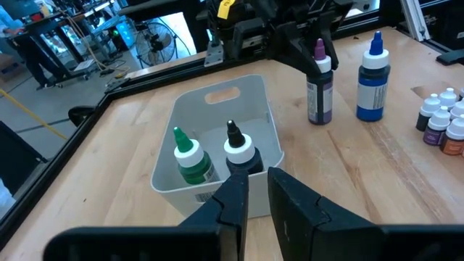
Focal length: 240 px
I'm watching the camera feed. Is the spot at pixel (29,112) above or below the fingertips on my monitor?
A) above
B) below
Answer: A) above
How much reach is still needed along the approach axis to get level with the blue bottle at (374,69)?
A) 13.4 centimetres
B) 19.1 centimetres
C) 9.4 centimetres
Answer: B) 19.1 centimetres
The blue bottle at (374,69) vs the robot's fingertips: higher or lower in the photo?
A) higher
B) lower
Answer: A) higher
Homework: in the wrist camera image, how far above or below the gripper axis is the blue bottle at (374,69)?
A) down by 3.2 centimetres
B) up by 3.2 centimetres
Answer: B) up by 3.2 centimetres
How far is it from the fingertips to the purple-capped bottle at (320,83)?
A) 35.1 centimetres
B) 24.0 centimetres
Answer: B) 24.0 centimetres
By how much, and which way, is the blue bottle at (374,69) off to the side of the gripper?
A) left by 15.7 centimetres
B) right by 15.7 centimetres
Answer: B) right by 15.7 centimetres
